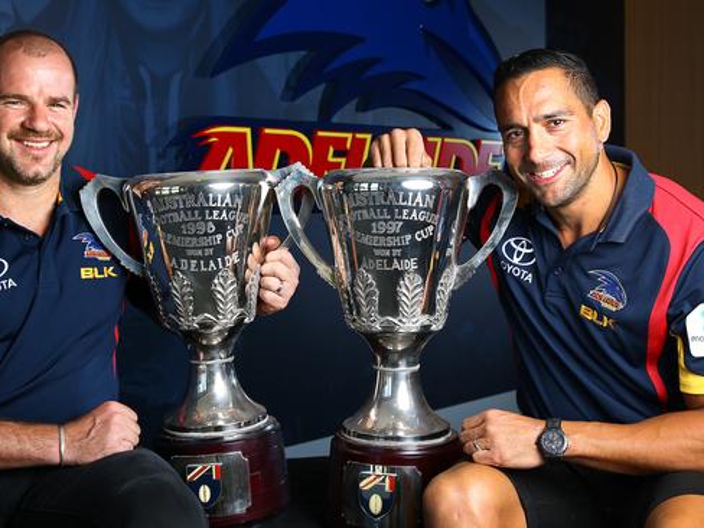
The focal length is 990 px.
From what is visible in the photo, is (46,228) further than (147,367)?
No

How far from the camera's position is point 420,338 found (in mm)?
1779

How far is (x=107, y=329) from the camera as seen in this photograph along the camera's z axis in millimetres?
1884

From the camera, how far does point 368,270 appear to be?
1.74 metres

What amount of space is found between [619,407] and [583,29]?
332cm

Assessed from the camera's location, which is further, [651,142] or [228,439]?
[651,142]

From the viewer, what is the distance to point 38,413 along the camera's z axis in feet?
5.84

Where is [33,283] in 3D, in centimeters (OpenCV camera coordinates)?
(-59, 4, 180)

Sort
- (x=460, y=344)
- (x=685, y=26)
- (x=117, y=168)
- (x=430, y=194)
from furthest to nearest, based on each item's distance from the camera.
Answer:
(x=685, y=26) → (x=460, y=344) → (x=117, y=168) → (x=430, y=194)

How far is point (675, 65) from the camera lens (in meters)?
5.18

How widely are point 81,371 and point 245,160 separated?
1411mm

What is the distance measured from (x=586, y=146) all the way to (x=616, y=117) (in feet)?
11.3

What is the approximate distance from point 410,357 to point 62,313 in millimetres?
645

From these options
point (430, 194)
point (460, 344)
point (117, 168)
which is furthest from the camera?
point (460, 344)

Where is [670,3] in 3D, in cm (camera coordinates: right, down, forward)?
(165, -135, 519)

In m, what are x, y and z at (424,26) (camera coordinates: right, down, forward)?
(0.28, -0.91, 3.82)

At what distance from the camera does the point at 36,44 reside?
182 cm

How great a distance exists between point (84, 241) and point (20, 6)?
94 cm

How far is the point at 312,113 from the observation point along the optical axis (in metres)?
3.35

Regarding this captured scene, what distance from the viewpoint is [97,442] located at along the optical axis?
5.51 ft

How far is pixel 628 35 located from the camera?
16.6 feet

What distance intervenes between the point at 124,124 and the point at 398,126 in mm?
1273
